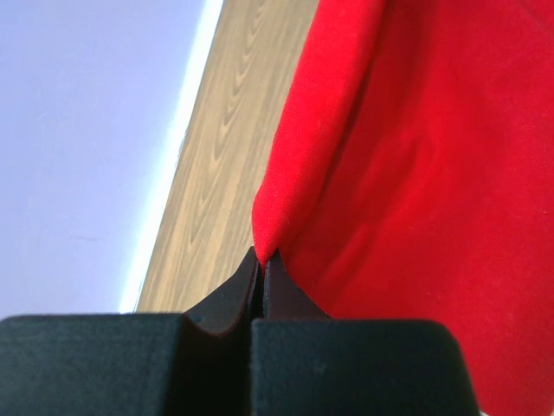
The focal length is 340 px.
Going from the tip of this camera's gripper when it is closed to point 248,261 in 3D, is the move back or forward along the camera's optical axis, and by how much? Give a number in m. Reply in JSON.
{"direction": "back", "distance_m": 0.024}

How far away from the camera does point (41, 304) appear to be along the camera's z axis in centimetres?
36.9

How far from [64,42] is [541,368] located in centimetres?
40.7

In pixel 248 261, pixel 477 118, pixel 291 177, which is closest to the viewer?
pixel 248 261

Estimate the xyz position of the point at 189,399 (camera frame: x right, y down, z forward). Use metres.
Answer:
(-0.011, 0.022, 0.040)

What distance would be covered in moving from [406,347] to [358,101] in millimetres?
164

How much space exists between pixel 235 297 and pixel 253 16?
1.056 feet

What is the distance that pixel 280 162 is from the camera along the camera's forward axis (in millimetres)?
153

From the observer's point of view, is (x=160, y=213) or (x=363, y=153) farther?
(x=160, y=213)

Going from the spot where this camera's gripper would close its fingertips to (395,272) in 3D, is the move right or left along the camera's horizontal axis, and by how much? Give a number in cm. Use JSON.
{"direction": "right", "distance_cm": 6.7}

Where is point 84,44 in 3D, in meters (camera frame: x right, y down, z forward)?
(-0.183, -0.157, 0.315)

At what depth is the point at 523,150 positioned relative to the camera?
156mm

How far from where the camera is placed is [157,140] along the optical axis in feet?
1.302

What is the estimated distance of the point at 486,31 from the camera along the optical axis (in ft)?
0.553

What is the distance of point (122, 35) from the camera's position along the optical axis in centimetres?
33.4

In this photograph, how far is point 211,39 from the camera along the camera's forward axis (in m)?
0.369

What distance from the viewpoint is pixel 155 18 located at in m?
0.349

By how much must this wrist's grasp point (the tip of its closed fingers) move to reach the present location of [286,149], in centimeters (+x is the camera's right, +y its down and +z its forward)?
(0.9, -4.7, 0.6)

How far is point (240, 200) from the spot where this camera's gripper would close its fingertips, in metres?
0.172

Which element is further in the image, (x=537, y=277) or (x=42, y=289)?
(x=42, y=289)

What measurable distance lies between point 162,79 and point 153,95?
0.021m

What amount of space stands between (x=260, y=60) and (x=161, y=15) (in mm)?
129

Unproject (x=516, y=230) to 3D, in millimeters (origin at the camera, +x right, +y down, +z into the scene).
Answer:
(108, 8, 152)

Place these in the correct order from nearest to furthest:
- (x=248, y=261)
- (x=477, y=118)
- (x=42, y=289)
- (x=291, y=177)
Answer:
(x=248, y=261)
(x=291, y=177)
(x=477, y=118)
(x=42, y=289)

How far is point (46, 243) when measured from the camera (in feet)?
1.154

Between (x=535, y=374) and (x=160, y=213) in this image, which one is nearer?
(x=535, y=374)

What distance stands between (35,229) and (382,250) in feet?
1.119
